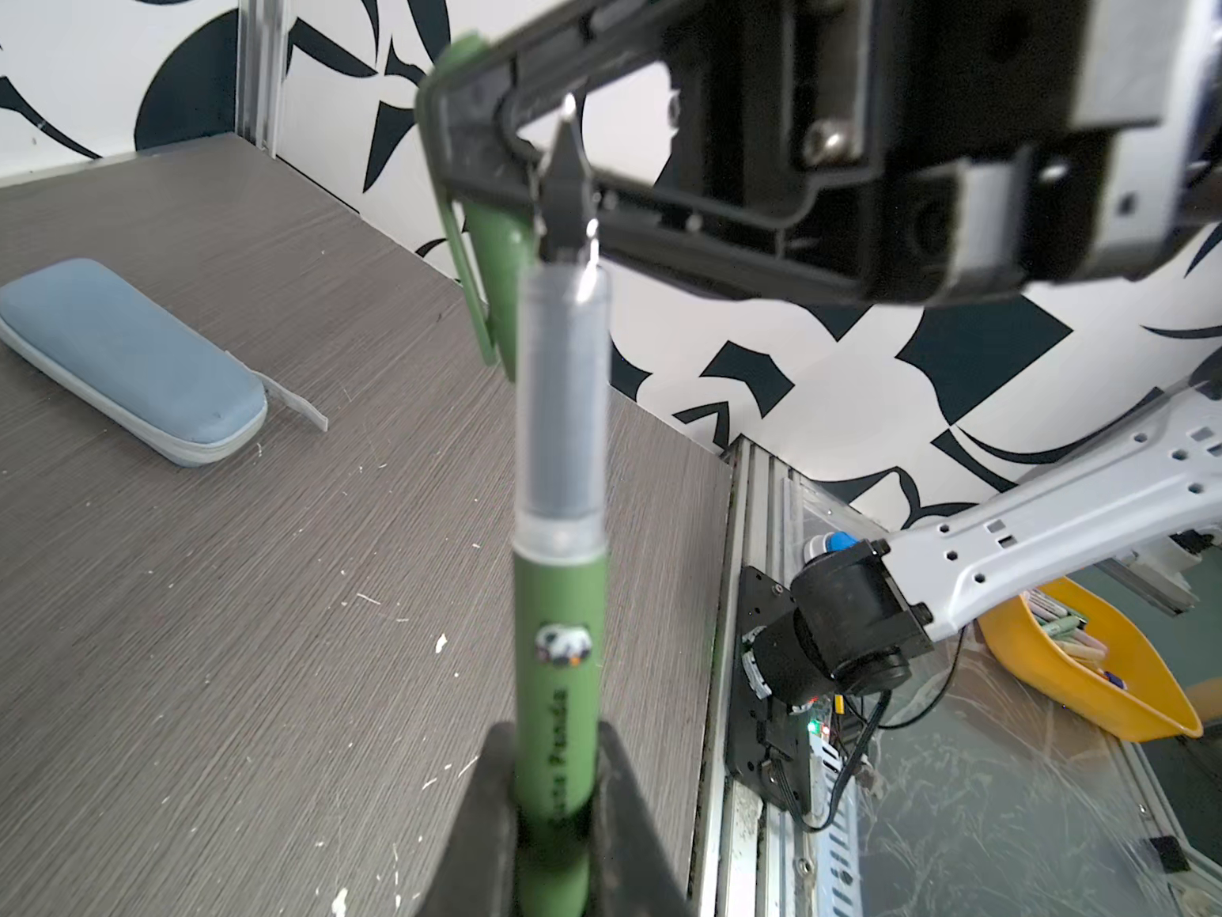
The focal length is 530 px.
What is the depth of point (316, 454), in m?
0.41
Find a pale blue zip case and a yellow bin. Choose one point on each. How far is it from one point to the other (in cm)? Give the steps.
Pale blue zip case: at (81, 324), depth ≈ 34.8 cm
Yellow bin: at (1147, 714), depth ≈ 59.1 cm
Difference across the image ≈ 104.0 cm
Depth difference = 59.1 − 34.8 = 24.3 cm
Distance = √(difference across the image² + depth difference²) = √(104.0² + 24.3²) = 106.8 cm
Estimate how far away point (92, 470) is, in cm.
33.3
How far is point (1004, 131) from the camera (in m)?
0.08
